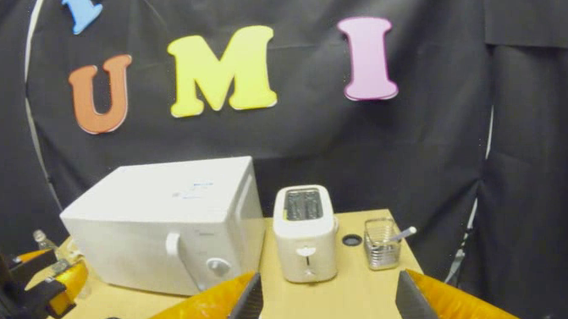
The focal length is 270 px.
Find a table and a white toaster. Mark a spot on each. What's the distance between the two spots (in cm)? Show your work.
Table: at (332, 317), depth ≈ 47.6 cm
White toaster: at (304, 233), depth ≈ 52.9 cm
Difference across the image ≈ 20.1 cm
Depth difference = 52.9 - 47.6 = 5.3 cm
Total distance = sqrt(difference across the image^2 + depth difference^2) = sqrt(20.1^2 + 5.3^2) = 20.8 cm
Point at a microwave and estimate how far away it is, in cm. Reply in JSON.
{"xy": [163, 225], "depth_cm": 41.3}
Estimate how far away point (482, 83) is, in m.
0.772
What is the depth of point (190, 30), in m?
0.711
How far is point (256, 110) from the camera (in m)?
0.834
